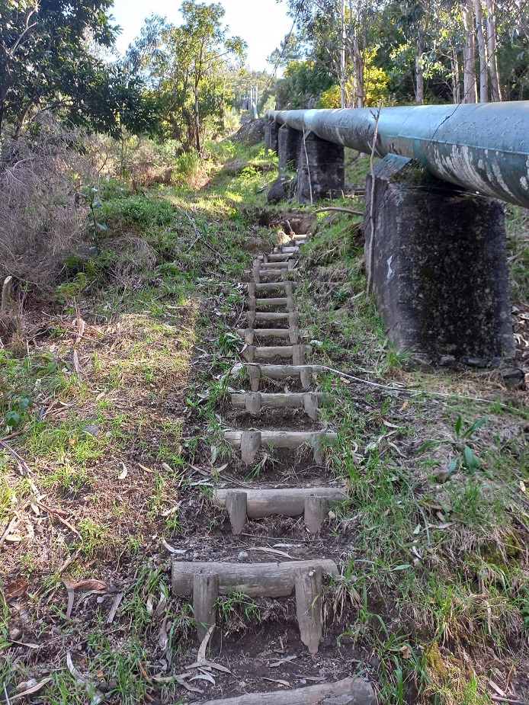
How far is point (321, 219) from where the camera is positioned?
7.28 m

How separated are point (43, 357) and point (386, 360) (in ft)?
9.35

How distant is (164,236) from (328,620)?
5.09 meters

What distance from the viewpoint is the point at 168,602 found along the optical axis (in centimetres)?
223

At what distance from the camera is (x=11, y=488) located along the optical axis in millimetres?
2691

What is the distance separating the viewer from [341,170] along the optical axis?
30.3 feet

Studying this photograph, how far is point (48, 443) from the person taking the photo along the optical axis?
3037 mm

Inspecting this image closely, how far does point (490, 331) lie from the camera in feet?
12.5

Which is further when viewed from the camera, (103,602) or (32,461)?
(32,461)

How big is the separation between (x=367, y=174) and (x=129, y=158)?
334 inches

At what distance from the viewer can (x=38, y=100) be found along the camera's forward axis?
8258 millimetres

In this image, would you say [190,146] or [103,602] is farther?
[190,146]

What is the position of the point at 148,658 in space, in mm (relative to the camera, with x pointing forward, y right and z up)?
(2023, -505, -1331)

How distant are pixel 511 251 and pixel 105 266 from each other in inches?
172

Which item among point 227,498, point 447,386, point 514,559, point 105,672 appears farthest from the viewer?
point 447,386

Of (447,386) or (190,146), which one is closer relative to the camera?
(447,386)

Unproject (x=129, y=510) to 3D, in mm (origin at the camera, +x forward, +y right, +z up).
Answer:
(2684, -775, -909)

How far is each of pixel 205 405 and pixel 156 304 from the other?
173 cm

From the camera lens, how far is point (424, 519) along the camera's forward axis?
8.21 ft

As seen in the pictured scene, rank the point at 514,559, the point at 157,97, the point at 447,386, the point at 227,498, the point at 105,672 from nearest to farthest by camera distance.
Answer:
1. the point at 105,672
2. the point at 514,559
3. the point at 227,498
4. the point at 447,386
5. the point at 157,97

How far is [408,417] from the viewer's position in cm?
326

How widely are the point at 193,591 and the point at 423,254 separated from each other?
3.01m

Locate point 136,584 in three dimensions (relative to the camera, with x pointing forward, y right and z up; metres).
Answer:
(2.31, -0.64, -1.15)
